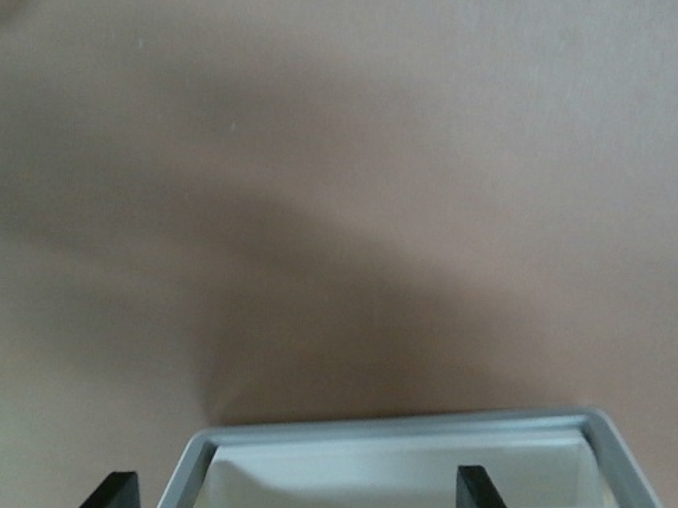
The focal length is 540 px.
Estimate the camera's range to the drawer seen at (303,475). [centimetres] 36.2 cm
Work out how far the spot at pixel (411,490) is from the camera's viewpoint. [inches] 14.0 in
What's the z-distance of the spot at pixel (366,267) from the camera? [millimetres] 327 mm
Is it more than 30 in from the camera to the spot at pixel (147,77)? nope
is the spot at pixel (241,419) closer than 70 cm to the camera yep
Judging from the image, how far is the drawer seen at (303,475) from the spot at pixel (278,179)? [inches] 7.9 in
